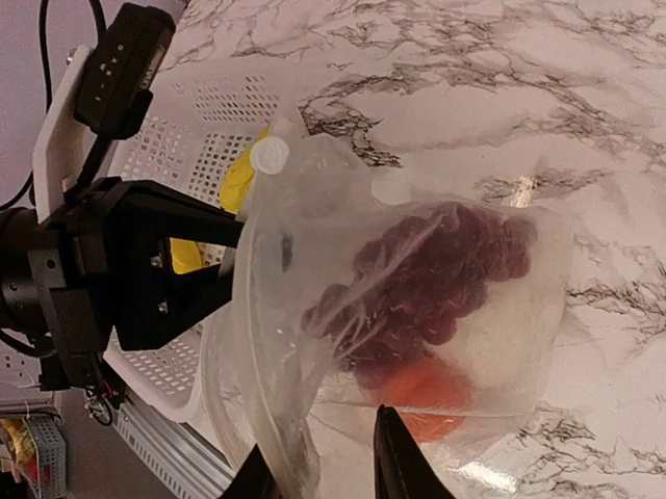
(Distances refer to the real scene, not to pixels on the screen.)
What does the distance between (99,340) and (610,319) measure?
33.6 centimetres

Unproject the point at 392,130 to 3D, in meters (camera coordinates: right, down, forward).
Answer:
(0.068, -0.116, 0.343)

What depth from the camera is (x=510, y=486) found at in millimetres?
237

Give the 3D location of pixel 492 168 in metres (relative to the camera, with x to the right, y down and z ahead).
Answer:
(0.150, -0.069, 0.291)

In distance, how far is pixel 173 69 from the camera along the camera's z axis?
14.62 inches

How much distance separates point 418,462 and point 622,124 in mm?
340

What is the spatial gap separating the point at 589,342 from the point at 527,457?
11.1cm

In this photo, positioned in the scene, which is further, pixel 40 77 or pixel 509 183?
pixel 40 77

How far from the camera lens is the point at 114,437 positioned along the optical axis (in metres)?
0.497

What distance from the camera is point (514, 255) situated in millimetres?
266

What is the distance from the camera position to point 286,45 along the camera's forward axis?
432 millimetres

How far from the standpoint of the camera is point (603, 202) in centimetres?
24.0

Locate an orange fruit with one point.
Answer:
[421, 390]

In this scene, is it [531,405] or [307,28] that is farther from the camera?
[307,28]

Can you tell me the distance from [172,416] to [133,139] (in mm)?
337

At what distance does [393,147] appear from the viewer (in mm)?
339

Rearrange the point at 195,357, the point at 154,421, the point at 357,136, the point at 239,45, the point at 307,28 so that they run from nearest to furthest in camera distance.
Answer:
the point at 357,136, the point at 195,357, the point at 307,28, the point at 154,421, the point at 239,45

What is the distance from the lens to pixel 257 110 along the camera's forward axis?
378mm
